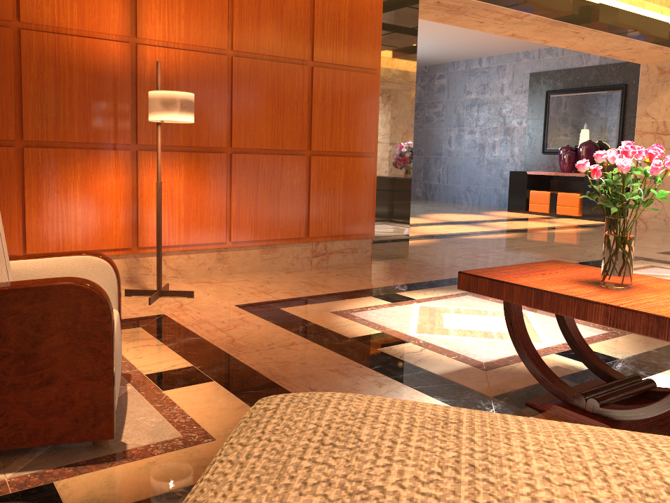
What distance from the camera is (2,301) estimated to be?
1.99m

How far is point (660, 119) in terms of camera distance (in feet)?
33.5

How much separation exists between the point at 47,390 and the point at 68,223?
274 centimetres

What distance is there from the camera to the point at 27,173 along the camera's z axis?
432 centimetres

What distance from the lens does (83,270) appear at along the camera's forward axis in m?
2.63

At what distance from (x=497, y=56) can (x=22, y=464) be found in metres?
13.9

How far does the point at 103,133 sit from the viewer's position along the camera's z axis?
15.0ft

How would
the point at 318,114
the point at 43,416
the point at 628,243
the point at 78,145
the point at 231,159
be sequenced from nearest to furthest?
the point at 43,416
the point at 628,243
the point at 78,145
the point at 231,159
the point at 318,114

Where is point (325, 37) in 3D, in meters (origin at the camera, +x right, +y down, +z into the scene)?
(-0.09, -1.94, 5.58)

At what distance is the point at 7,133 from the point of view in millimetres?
4214

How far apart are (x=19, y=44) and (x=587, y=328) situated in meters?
4.23

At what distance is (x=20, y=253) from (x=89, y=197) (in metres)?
0.61

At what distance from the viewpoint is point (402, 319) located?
13.3 ft

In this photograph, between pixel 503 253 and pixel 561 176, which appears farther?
pixel 561 176

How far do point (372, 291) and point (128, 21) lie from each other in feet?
9.04

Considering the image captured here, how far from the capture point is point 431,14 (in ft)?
23.7

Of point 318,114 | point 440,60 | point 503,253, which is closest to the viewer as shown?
point 318,114

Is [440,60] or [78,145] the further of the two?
[440,60]

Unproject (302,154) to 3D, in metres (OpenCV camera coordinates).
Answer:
(-0.30, -0.88, 5.63)

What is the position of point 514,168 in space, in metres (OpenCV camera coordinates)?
(4.03, -1.87, 13.95)

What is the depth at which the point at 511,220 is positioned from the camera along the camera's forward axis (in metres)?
11.1

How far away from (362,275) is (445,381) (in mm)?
2624
